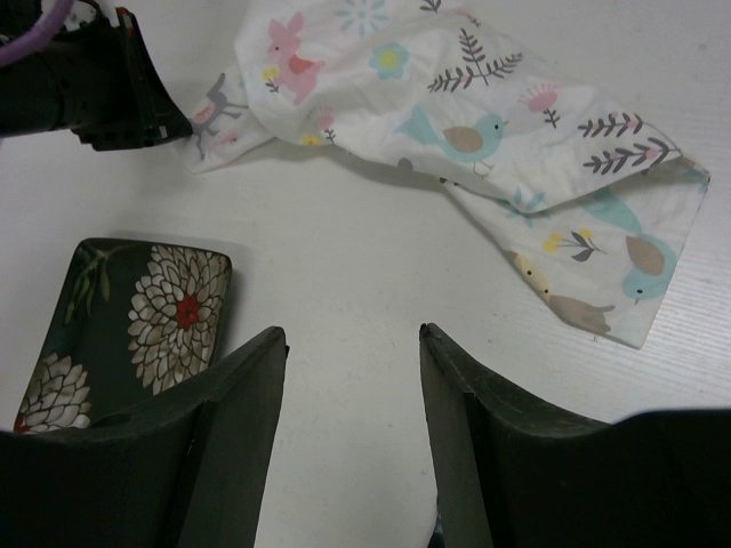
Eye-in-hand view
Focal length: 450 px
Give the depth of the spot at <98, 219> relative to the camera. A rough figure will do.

46 centimeters.

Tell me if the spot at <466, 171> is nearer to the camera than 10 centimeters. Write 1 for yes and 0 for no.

0

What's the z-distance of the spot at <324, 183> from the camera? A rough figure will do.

36 centimeters.

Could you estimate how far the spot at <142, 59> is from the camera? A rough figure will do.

34 centimeters.

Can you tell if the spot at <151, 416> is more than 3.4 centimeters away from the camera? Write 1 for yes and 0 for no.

1

